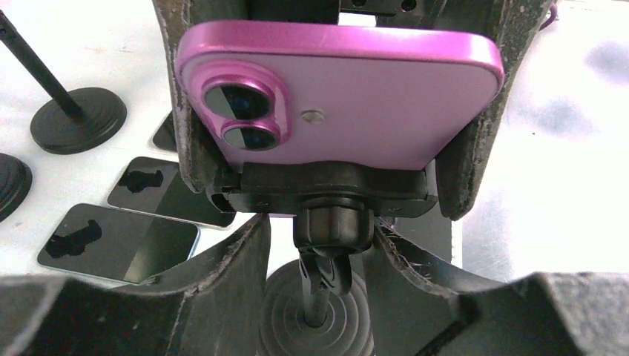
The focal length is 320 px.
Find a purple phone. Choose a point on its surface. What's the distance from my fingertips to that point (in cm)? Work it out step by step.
Where the fingertips would meet: at (311, 216), depth ≈ 14.9 cm
Purple phone: at (308, 93), depth ≈ 7.2 cm
Forward = object depth - fingertip depth = 7.2 - 14.9 = -7.7 cm
Right of the fingertips ≈ 0.1 cm
Down from the fingertips ≈ -3.7 cm
Straight-line distance = √(forward² + right² + down²) = √((-7.7)² + 0.1² + (-3.7)²) = 8.5 cm
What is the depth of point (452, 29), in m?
0.101
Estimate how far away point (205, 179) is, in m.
0.098
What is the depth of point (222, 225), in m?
0.332
